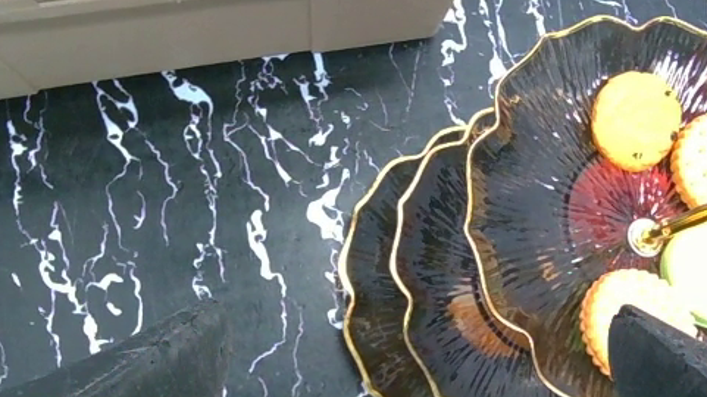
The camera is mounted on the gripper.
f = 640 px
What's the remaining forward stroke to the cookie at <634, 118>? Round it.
roughly 13 cm
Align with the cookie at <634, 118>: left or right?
right
